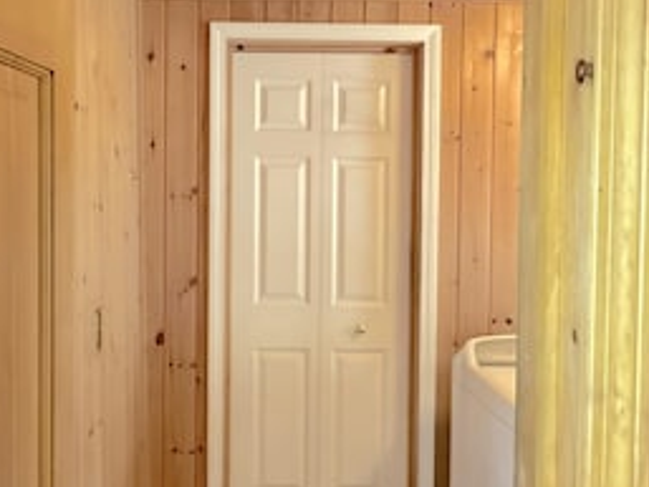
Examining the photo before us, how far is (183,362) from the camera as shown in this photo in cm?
301

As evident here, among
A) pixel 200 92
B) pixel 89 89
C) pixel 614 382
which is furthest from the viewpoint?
pixel 200 92

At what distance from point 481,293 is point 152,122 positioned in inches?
58.5

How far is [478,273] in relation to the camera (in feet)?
10.1

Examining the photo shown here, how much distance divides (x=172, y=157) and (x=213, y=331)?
0.72 metres

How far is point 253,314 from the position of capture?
312cm

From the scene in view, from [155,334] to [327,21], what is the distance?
4.70 ft

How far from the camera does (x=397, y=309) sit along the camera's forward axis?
3183 millimetres

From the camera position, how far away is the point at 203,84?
2.95m

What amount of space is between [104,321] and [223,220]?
0.92m

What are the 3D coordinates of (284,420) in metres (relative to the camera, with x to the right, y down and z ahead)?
(-0.19, 0.74, 3.16)

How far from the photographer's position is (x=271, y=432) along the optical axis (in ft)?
10.4

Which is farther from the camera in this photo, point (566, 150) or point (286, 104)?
point (286, 104)

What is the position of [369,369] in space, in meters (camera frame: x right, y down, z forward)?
(0.17, 0.52, 3.18)

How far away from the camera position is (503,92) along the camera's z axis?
10.1 feet

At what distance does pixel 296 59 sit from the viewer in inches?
122

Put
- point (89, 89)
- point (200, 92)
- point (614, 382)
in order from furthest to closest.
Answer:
1. point (200, 92)
2. point (89, 89)
3. point (614, 382)

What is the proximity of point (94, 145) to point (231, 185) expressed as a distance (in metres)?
1.07

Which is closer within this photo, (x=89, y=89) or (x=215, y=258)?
(x=89, y=89)

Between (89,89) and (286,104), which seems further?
(286,104)

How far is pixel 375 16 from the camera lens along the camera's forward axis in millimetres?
3009

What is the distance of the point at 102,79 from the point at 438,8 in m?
1.48

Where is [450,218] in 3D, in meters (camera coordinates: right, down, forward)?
(0.49, -0.11, 3.07)
